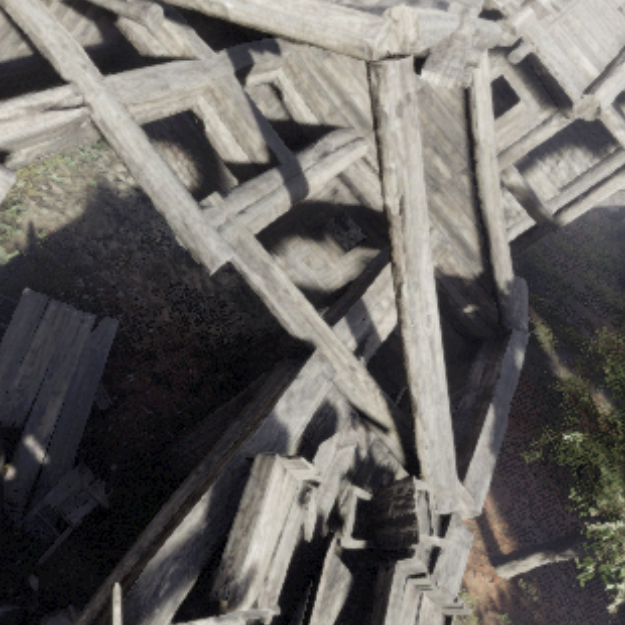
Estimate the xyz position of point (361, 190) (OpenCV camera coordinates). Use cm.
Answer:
(88, -221, 1130)

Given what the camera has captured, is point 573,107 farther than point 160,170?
Yes

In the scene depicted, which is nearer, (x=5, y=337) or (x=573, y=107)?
(x=5, y=337)

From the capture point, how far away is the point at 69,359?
9607 mm

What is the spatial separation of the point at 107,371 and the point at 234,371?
2318 mm

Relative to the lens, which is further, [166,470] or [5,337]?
[166,470]

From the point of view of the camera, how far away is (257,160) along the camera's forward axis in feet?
29.6

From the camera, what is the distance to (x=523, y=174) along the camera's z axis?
717 inches

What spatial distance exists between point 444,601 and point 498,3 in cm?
1032

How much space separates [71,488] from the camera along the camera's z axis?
8.83 metres

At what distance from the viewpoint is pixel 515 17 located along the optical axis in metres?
11.6

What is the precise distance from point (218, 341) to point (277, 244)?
7.39ft

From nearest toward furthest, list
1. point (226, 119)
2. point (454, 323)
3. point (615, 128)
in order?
point (226, 119) < point (454, 323) < point (615, 128)

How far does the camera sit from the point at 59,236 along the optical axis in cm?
1180

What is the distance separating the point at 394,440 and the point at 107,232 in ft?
24.2

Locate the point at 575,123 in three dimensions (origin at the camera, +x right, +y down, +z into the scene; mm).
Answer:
(7294, -5233, 17075)

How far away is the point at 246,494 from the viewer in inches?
219

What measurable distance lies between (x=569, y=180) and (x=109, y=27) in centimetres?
1305

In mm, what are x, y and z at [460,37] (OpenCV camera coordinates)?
(1613, -2989, 6570)

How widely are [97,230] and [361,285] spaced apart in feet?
19.1

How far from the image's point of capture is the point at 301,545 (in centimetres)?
636

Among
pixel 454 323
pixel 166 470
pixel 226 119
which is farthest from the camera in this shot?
pixel 454 323

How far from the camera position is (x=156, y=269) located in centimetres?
1272
